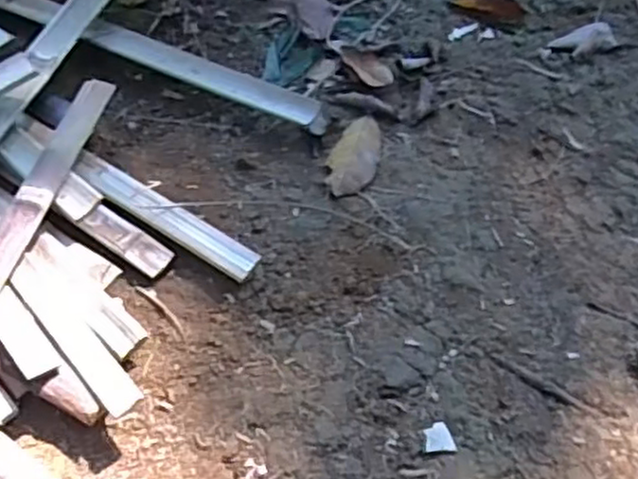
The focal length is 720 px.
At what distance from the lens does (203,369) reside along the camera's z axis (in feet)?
2.090

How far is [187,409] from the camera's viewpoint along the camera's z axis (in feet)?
2.019

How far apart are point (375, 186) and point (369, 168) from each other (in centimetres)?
2.2

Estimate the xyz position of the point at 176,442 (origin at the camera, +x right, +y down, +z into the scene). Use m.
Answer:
(-0.120, 0.171, 0.599)

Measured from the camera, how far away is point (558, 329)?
705mm

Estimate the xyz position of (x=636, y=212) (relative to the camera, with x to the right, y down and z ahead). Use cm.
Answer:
(35.5, -3.0, 81.2)

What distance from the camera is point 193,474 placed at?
585mm

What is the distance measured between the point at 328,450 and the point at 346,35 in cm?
55.7

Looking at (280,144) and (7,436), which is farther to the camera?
(280,144)

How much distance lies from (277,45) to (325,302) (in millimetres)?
374

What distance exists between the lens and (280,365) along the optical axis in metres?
0.648

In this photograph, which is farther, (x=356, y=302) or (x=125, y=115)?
(x=125, y=115)

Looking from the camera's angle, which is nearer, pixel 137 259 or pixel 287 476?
pixel 287 476

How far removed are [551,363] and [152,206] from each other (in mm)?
412

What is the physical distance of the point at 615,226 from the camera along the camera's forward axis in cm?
79.8

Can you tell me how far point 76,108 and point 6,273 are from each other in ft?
0.651

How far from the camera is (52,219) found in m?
0.678

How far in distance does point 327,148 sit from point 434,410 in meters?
0.323

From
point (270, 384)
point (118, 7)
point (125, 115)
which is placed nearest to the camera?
point (270, 384)

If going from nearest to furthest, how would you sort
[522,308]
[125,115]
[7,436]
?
1. [7,436]
2. [522,308]
3. [125,115]

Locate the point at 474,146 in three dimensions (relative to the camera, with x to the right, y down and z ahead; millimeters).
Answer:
(183, -110, 850)

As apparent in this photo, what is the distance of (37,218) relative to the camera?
65.7cm

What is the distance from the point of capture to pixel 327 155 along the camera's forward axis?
0.799 meters
